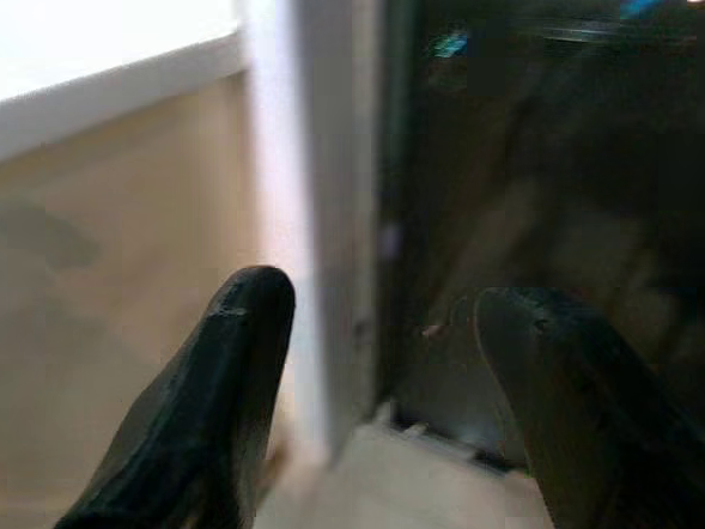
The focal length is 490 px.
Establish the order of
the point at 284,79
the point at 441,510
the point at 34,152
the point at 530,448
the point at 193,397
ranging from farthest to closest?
the point at 441,510 > the point at 284,79 > the point at 34,152 > the point at 530,448 > the point at 193,397

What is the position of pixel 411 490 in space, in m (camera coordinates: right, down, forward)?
(0.103, 0.396, 0.855)

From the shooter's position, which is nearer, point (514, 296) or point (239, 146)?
point (514, 296)

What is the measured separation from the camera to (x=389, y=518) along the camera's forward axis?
82.7 centimetres

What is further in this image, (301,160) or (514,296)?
(301,160)

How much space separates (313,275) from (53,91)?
347 millimetres

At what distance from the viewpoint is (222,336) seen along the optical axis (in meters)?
0.070

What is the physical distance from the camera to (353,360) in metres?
0.785

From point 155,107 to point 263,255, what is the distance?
0.784 feet

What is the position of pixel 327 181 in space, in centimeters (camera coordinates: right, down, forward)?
(-2.8, -9.3, 54.2)

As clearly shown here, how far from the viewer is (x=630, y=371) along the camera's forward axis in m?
0.066

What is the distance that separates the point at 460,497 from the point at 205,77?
0.771m

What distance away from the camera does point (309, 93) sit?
1.539 feet

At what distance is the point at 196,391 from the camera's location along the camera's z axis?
61mm

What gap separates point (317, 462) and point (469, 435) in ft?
0.935

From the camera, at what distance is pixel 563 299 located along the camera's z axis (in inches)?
3.23

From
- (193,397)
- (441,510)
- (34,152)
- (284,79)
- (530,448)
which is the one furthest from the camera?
(441,510)

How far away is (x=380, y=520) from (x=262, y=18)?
0.775m

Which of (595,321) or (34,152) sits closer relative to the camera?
(595,321)

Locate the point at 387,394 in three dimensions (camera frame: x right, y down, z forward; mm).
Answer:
(64, 240, 900)

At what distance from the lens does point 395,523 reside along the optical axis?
0.820m

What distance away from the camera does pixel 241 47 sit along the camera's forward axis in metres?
0.437

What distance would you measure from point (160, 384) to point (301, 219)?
49.9 centimetres
